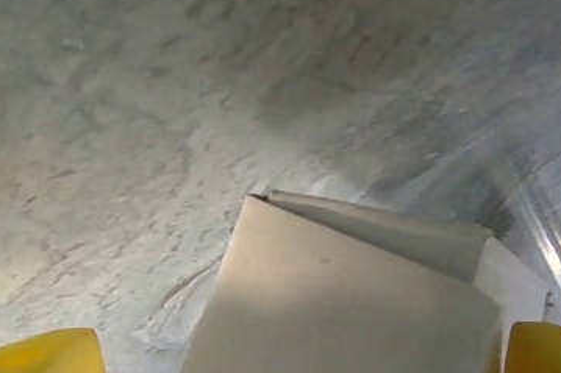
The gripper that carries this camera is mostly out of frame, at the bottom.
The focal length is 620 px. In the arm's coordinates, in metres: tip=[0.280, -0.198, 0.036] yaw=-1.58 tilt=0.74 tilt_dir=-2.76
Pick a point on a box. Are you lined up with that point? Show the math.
Box: at (347, 345)
Where the gripper would land if it went straight down: (253, 217)
Error right in the picture ≈ 0.006 m
Error up in the picture ≈ 0.013 m (measured parallel to the ground, though from here the point appears below the landing spot)
Picture right, in the arm's axes = (cos(yaw), sin(yaw)) = (cos(-1.58), sin(-1.58)) = (-0.009, -1.000)
Picture up, in the arm's axes = (-sin(yaw), cos(yaw)) = (1.000, -0.009)
Move = error right × picture right + error up × picture up = 0.006 × (-0.009, -1.000) + 0.013 × (1.000, -0.009) = (0.013, -0.006) m
Target = tip + move = (0.280, -0.198) + (0.013, -0.006) = (0.293, -0.204) m
Distance to move = √(0.013² + (-0.006)²) = 0.014 m
Lined up (within 0.02 m)? 0.014 < 0.02, so yes
